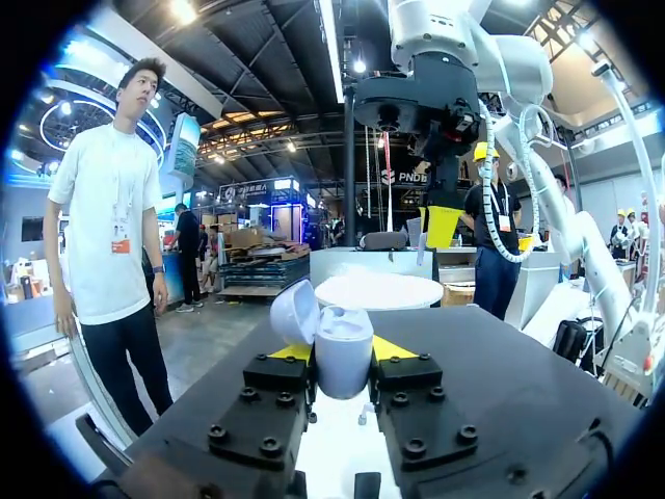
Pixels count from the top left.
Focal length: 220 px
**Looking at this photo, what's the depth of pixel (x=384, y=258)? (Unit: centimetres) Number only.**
135.5

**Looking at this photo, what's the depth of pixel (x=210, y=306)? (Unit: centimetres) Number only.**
254.8

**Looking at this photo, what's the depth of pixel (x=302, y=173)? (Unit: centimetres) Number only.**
529.8

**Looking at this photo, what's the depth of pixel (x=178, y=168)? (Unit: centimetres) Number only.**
218.8

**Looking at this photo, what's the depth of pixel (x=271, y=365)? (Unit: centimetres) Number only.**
7.6

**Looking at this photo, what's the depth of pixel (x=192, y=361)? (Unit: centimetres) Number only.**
122.9

